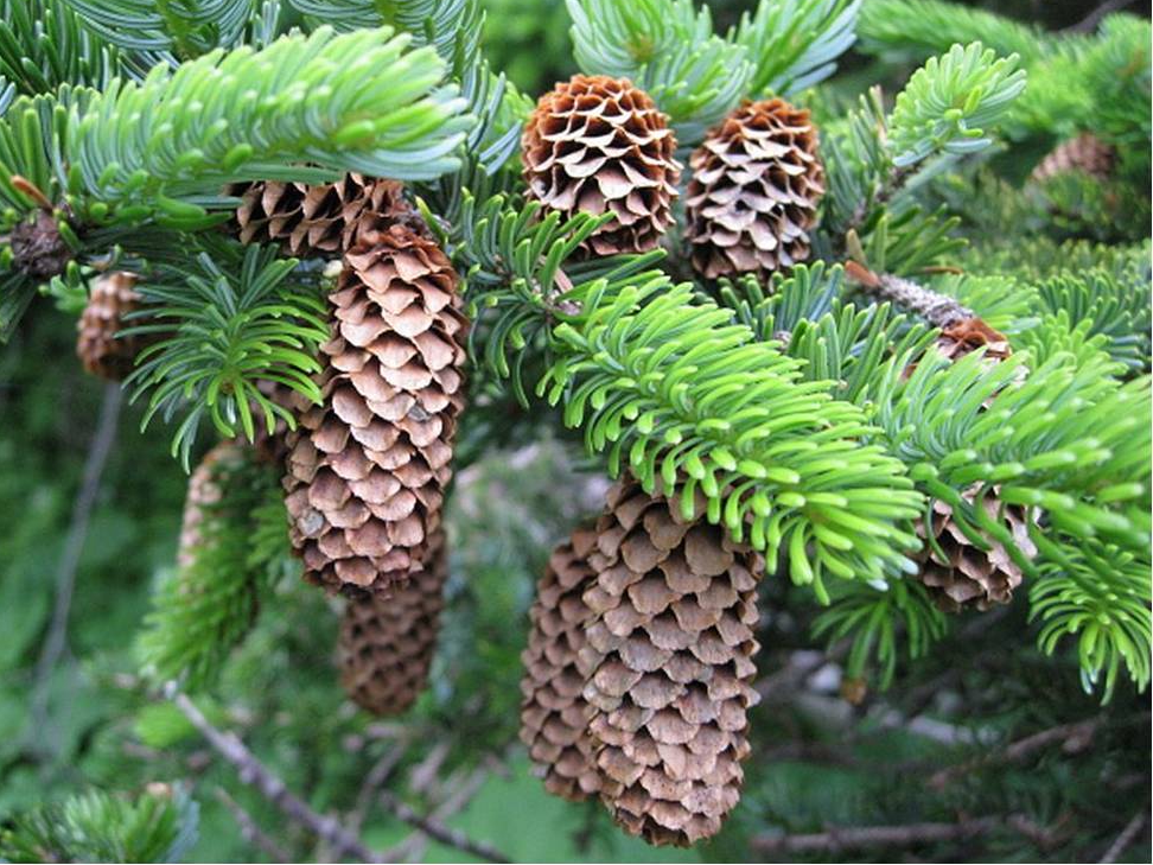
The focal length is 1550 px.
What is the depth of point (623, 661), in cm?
30.5
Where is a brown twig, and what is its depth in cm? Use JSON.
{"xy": [873, 835], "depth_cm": 42.9}
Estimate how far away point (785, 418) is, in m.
0.280
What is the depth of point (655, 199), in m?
0.315
